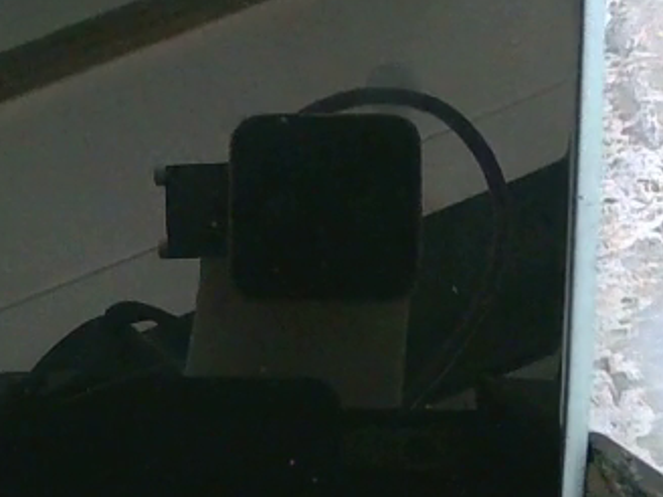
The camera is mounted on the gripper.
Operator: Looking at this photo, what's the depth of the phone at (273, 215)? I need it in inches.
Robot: 3.6 in
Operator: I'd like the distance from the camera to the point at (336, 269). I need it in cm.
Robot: 9.2 cm
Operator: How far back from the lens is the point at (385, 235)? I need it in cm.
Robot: 9.3 cm
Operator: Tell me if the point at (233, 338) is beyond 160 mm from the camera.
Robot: nope
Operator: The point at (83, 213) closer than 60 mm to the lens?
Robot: nope
